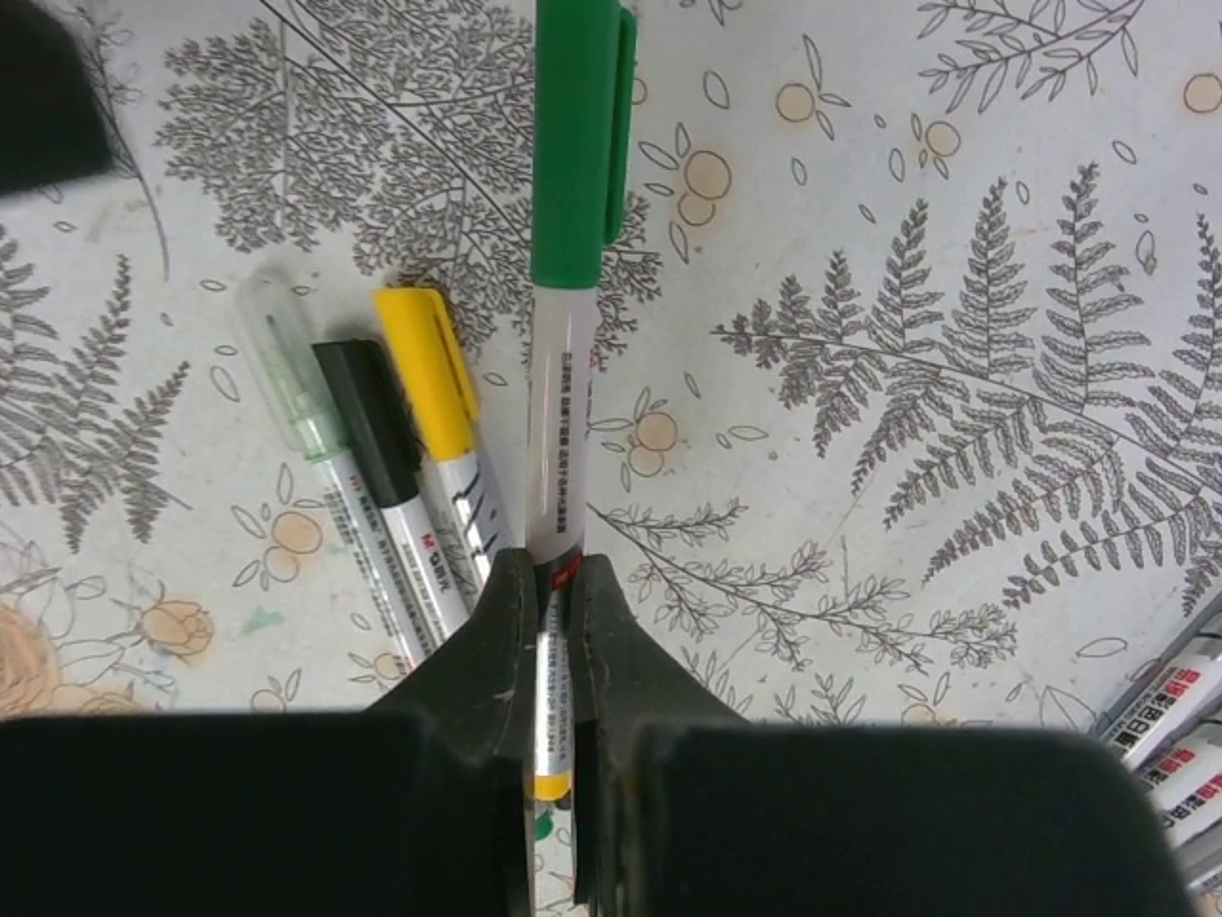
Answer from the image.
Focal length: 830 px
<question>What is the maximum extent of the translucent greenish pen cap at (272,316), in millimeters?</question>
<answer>About 44 millimeters, I think.</answer>
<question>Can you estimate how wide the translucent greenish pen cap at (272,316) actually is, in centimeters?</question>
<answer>Around 1.4 centimeters across.</answer>
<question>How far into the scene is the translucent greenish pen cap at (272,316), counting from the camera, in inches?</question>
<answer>Its depth is about 7.5 inches.</answer>
